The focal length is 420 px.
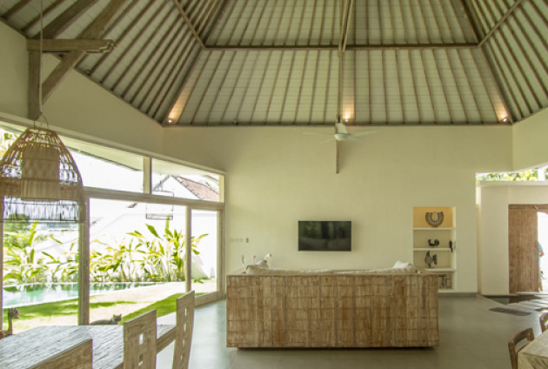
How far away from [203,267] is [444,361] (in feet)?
18.3

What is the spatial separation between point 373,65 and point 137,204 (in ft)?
17.7

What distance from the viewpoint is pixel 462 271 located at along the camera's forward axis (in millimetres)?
8763

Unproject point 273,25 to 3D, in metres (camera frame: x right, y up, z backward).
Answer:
(0.04, 3.01, -8.42)

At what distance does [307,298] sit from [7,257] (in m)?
3.40

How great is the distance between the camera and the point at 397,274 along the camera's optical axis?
5013mm

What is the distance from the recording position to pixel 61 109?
6203 mm

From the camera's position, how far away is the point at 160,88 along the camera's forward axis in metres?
8.76

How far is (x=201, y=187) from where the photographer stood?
30.2 ft

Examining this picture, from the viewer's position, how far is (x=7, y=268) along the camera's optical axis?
4998 mm

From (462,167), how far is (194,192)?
19.3ft

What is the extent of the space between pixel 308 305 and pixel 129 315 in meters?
3.46

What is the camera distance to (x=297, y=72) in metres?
9.10

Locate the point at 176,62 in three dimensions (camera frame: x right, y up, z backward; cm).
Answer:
(-181, 230, -860)

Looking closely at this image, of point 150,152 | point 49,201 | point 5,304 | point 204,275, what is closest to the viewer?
point 49,201

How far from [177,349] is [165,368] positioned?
88.4 inches

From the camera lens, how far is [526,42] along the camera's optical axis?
7117mm

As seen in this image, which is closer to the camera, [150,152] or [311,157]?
[150,152]

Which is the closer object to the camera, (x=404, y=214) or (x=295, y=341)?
(x=295, y=341)

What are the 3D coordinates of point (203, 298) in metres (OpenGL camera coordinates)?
(-1.40, -2.35, -8.66)

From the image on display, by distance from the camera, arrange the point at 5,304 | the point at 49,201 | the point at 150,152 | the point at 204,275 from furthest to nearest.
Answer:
1. the point at 204,275
2. the point at 150,152
3. the point at 5,304
4. the point at 49,201

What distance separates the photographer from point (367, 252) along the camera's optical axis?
911 centimetres

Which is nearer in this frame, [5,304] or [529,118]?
[5,304]
